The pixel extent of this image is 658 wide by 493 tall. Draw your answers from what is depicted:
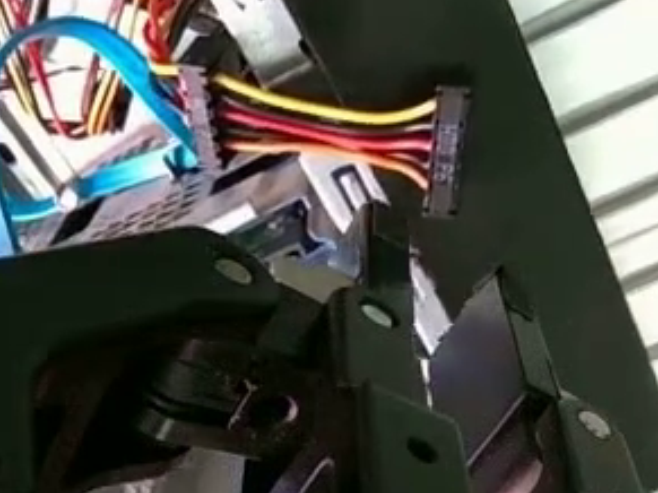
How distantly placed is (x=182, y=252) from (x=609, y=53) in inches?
10.89

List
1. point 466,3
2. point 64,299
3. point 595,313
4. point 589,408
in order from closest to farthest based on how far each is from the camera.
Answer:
1. point 64,299
2. point 589,408
3. point 466,3
4. point 595,313

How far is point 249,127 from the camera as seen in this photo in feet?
0.59

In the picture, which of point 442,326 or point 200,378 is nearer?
point 200,378

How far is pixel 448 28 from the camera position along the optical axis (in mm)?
169

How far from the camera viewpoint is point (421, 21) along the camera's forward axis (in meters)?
0.17

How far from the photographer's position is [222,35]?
0.18 metres

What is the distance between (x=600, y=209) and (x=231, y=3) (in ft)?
0.80

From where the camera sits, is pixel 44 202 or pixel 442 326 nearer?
pixel 442 326

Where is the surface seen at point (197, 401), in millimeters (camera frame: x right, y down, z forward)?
(-16, 19, 108)

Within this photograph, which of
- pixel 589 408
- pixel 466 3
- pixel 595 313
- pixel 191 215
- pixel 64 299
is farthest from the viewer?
pixel 191 215

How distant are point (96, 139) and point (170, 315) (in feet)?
0.85

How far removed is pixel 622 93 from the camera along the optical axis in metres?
0.35

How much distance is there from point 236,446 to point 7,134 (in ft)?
0.90

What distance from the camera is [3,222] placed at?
6.19 inches

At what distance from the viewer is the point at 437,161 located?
16.4cm

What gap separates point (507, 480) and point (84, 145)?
26.6 cm

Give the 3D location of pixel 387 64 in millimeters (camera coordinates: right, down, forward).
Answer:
(11, -34, 172)

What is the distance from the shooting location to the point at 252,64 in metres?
0.18

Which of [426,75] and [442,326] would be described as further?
[442,326]

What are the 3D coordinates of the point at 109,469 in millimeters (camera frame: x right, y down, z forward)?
(-26, 26, 104)

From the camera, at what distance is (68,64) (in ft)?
1.12

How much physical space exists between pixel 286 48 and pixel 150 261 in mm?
80
